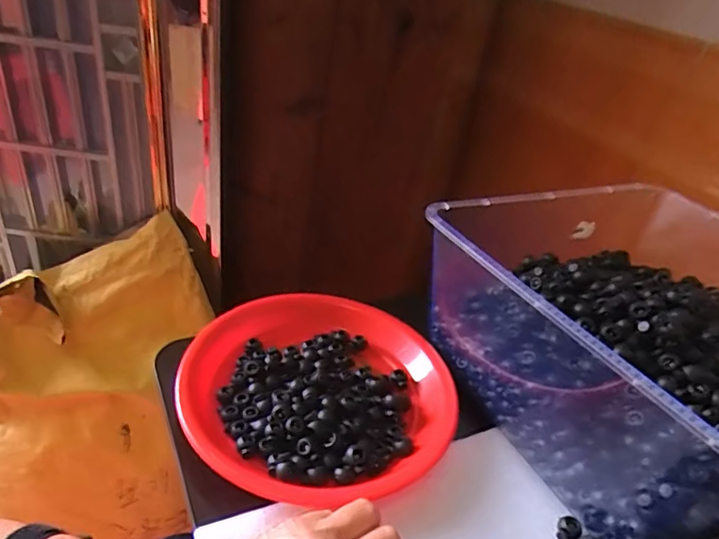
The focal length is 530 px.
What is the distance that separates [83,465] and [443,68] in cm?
87.4

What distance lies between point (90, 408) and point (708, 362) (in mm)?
801

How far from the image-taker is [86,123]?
0.827 m

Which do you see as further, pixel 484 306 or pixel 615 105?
pixel 615 105

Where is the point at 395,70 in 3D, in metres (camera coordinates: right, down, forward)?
(0.056, -0.320, 0.867)

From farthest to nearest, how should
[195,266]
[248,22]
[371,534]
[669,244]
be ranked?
1. [195,266]
2. [248,22]
3. [669,244]
4. [371,534]

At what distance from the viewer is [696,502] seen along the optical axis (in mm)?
361

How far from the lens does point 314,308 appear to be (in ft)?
1.765

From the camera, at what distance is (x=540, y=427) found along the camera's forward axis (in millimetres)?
409

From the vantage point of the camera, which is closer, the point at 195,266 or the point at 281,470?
the point at 281,470

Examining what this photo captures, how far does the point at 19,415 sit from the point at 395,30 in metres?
0.837

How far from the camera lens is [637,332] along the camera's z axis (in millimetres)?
438

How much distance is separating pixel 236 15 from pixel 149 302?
0.442 m

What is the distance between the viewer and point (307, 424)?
0.405 m

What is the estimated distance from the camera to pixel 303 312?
53.5 cm

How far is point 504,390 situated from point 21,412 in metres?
0.747

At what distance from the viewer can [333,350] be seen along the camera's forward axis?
0.497 m

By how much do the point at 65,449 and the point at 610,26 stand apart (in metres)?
1.031

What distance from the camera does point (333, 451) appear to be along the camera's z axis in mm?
399

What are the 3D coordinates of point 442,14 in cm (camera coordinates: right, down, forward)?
(12.3, -38.3, 81.4)

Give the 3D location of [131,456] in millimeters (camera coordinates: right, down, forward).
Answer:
(-367, 301, 836)

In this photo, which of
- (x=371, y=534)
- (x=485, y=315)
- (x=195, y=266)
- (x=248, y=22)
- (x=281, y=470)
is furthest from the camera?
(x=195, y=266)

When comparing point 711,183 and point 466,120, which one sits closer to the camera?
point 711,183
